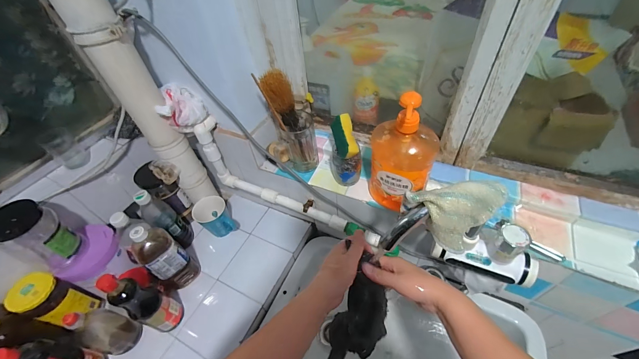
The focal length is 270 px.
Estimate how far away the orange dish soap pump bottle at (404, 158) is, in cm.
50.6
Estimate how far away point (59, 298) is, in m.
0.564
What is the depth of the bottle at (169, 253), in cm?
65.1
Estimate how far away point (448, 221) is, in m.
0.334
